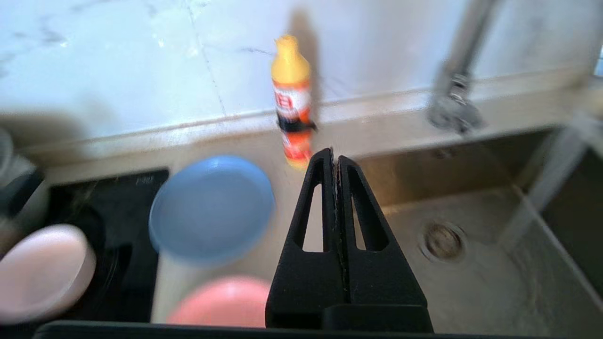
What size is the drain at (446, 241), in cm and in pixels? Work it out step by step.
Actual size ≈ 9.4 cm
Opposite edges: (422, 239), (464, 244)
Size in the image = √((464 − 422)² + (244 − 239)²) = 42 px
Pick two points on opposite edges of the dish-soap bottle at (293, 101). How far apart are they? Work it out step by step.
Actual size ≈ 5.5 cm
Opposite edges: (276, 103), (310, 100)
Size in the image = √((310 − 276)² + (103 − 100)²) = 34 px
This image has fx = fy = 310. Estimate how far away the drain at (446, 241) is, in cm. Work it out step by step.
Depth = focal length × actual size ÷ size in the image = 310 × 9.4 ÷ 42 = 69.4 cm
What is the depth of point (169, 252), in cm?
47.8
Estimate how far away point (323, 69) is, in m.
0.590
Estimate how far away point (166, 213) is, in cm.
53.9
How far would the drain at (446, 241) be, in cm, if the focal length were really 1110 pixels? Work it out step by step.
Depth = focal length × actual size ÷ size in the image = 1110 × 9.4 ÷ 42 = 248.4 cm
